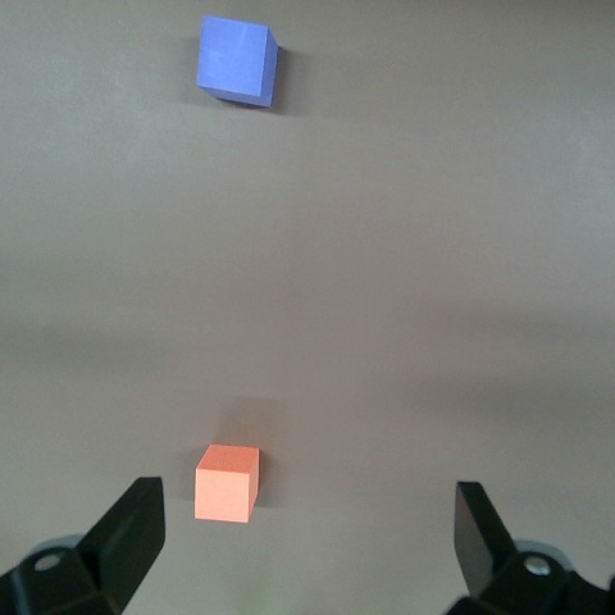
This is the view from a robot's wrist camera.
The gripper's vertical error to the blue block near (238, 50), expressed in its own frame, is 26.0 centimeters up.
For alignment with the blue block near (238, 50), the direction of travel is left.
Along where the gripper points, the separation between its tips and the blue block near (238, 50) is 31.5 centimeters.
